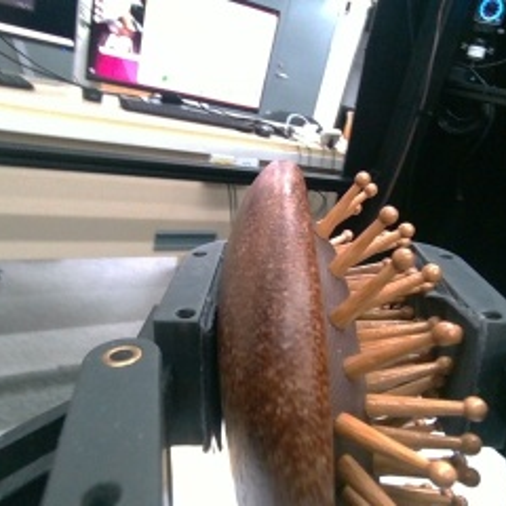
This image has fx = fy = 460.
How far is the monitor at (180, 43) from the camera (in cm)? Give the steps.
True span ≈ 59.7 cm
Edge pixels: (89, 26), (269, 60)
Apparent span = √((269 − 89)² + (60 − 26)²) = 183 px
Distance = focal length × true span / apparent span = 460 × 59.7 / 183 = 150.1 cm
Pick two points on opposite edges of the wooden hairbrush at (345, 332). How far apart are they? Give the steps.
True span ≈ 4.4 cm
Edge pixels: (220, 335), (460, 331)
Apparent span = √((460 − 220)² + (335 − 331)²) = 240 px
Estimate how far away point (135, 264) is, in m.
2.020
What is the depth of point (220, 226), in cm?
150.1
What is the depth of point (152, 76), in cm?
149.4
